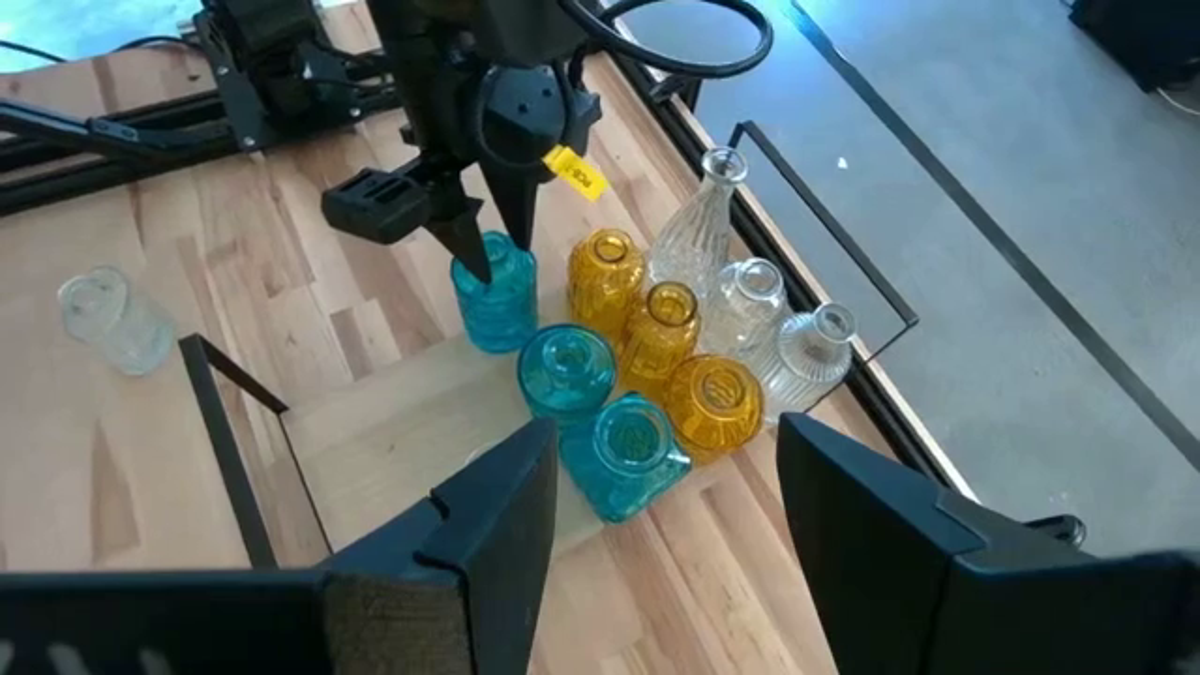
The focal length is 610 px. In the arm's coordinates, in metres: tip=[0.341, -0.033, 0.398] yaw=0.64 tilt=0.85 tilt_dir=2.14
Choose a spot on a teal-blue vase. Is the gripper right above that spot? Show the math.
Teal-blue vase: at (497, 306)
Where the gripper would land: (584, 610)
Offset right in the image ≈ -0.070 m
Offset up in the image ≈ 0.189 m
Image right, in the arm's axes = (cos(yaw), sin(yaw)) = (cos(0.64), sin(0.64)) = (0.802, 0.597)
Image up, in the arm's axes = (-sin(yaw), cos(yaw)) = (-0.597, 0.802)
Move = offset right * image right + offset up * image up = -0.070 * (0.802, 0.597) + 0.189 * (-0.597, 0.802) = (-0.169, 0.110) m
Goal = tip + move = (0.341, -0.033) + (-0.169, 0.110) = (0.172, 0.077) m
Distance to move = sqrt((-0.169)^2 + 0.110^2) = 0.202 m
Lined up (within 0.02 m)? 0.202 >= 0.02, so no
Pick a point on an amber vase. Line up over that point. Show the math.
Amber vase: at (606, 265)
Where the gripper would land: (584, 610)
Offset right in the image ≈ 0.007 m
Offset up in the image ≈ 0.223 m
Image right, in the arm's axes = (cos(yaw), sin(yaw)) = (cos(0.64), sin(0.64)) = (0.802, 0.597)
Image up, in the arm's axes = (-sin(yaw), cos(yaw)) = (-0.597, 0.802)
Move = offset right * image right + offset up * image up = 0.007 * (0.802, 0.597) + 0.223 * (-0.597, 0.802) = (-0.128, 0.183) m
Goal = tip + move = (0.341, -0.033) + (-0.128, 0.183) = (0.213, 0.150) m
Distance to move = sqrt((-0.128)^2 + 0.183^2) = 0.223 m
Lined up already (within 0.02 m)? 0.223 >= 0.02, so no
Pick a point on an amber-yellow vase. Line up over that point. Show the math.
Amber-yellow vase: at (715, 392)
Where the gripper would land: (584, 610)
Offset right in the image ≈ 0.080 m
Offset up in the image ≈ 0.125 m
Image right, in the arm's axes = (cos(yaw), sin(yaw)) = (cos(0.64), sin(0.64)) = (0.802, 0.597)
Image up, in the arm's axes = (-sin(yaw), cos(yaw)) = (-0.597, 0.802)
Move = offset right * image right + offset up * image up = 0.080 * (0.802, 0.597) + 0.125 * (-0.597, 0.802) = (-0.010, 0.148) m
Goal = tip + move = (0.341, -0.033) + (-0.010, 0.148) = (0.331, 0.115) m
Distance to move = sqrt((-0.010)^2 + 0.148^2) = 0.148 m
Lined up already (within 0.02 m)? 0.148 >= 0.02, so no
